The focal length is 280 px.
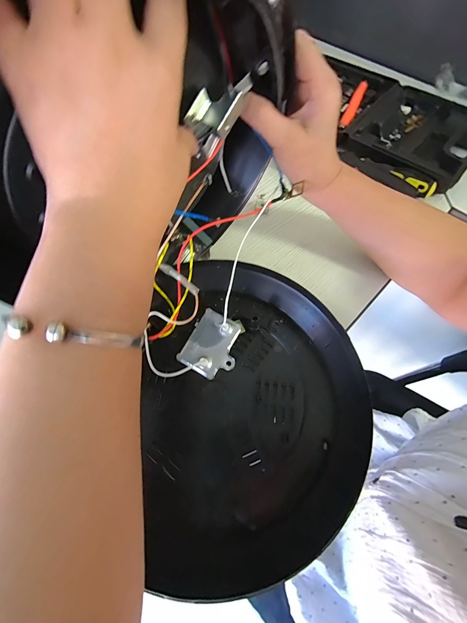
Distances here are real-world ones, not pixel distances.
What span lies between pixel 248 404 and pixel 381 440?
0.941 feet

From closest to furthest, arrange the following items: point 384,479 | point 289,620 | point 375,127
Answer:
point 384,479 < point 289,620 < point 375,127

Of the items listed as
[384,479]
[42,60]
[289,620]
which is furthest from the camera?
[289,620]

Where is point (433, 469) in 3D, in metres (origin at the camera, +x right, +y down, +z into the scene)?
(0.163, 0.129, 0.227)

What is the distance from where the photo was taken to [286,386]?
0.264 m

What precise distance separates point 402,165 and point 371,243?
0.183 m

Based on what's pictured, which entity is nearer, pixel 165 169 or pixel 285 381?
pixel 165 169

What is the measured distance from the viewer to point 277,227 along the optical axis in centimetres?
36.2

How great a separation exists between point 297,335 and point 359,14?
28.04 inches

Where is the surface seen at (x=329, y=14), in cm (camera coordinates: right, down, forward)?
(20.4, -63.2, 59.0)

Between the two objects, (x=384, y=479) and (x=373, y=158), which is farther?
(x=373, y=158)

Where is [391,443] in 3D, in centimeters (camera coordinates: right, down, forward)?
(23.5, 19.6, 41.2)

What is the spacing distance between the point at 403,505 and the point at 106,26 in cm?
34.9

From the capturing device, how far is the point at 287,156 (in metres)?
0.235

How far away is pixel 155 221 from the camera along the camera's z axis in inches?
5.65

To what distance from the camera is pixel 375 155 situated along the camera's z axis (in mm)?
400

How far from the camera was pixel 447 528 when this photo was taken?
19.5 centimetres

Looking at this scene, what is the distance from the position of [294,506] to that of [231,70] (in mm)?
349

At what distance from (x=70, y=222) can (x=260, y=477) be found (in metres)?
0.225

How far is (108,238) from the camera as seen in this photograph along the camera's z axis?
13.0 cm

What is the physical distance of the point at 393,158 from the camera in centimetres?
39.2

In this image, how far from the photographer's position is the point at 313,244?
1.162 feet

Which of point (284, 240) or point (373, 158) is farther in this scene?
point (373, 158)
